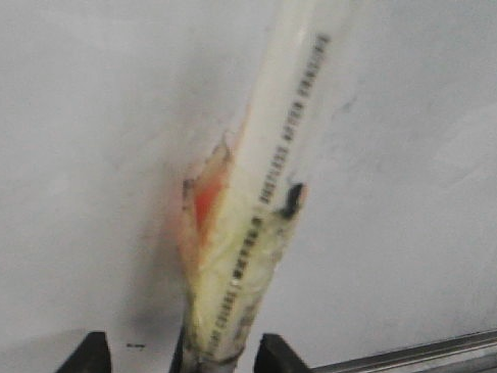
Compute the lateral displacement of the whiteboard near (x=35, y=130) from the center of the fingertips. 2.7 centimeters left
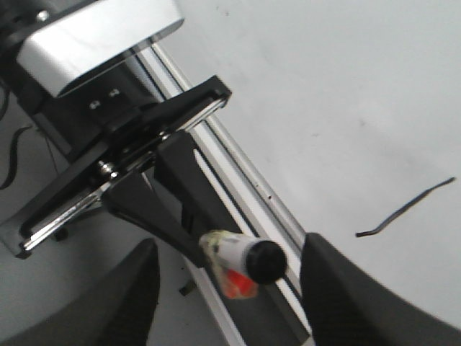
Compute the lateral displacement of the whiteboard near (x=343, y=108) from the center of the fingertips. 7.4 centimeters right
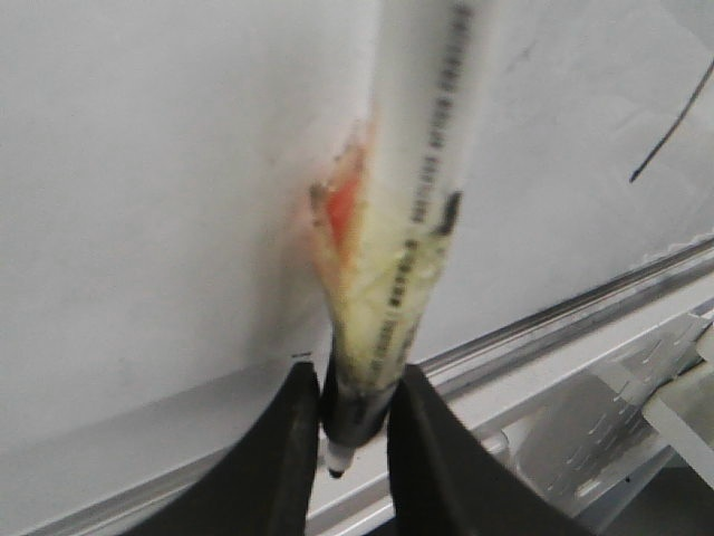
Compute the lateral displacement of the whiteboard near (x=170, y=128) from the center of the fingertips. 2.6 centimeters left
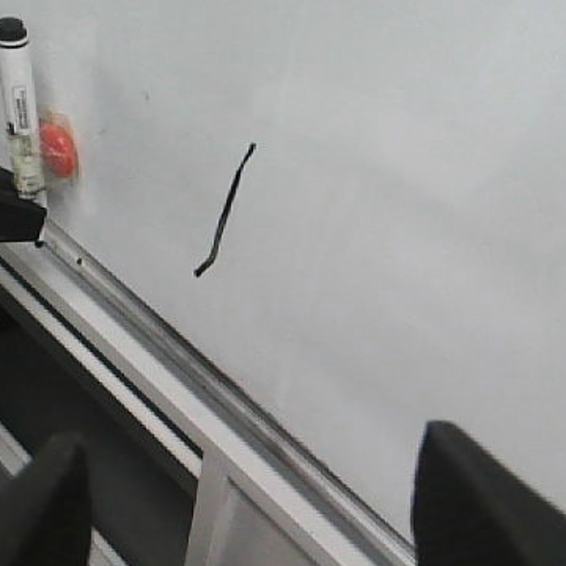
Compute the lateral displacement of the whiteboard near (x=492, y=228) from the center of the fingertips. 7.1 centimeters right
